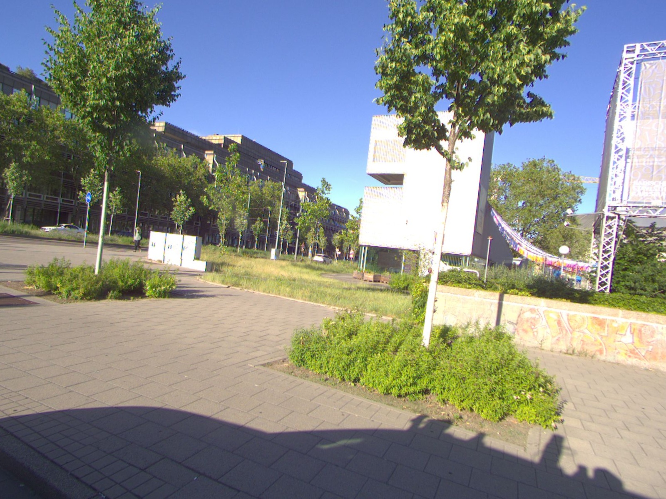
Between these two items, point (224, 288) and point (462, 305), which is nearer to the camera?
point (462, 305)

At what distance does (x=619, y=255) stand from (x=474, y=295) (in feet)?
30.1

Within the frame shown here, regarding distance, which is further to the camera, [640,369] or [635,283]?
[635,283]

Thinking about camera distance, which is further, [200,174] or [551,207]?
[200,174]

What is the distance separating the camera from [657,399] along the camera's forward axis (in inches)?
212

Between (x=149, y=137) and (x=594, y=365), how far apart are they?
9.67 metres

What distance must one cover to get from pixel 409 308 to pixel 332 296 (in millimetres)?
2088

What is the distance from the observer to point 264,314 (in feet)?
26.2

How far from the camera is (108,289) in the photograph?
8.27 meters

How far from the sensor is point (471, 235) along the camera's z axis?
31824 millimetres

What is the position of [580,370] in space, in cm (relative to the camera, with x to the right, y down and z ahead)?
(388, 184, 653)

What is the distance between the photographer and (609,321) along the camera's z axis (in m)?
7.54

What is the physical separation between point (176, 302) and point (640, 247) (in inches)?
580

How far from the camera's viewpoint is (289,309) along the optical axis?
9055mm

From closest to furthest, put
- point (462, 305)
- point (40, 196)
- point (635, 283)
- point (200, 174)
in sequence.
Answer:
point (462, 305)
point (635, 283)
point (40, 196)
point (200, 174)

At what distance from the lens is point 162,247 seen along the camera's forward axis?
19.6 metres

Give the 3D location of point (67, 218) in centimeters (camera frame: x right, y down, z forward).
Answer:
(-4381, -492, 6650)

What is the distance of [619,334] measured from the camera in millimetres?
7456

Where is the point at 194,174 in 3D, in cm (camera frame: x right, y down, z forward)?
(-2697, -1408, 7939)

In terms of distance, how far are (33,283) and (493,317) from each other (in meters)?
9.46

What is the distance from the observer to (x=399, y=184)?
39.1 meters

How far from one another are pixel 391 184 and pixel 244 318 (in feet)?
111

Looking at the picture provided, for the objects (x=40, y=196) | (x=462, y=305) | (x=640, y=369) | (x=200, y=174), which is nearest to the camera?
(x=640, y=369)
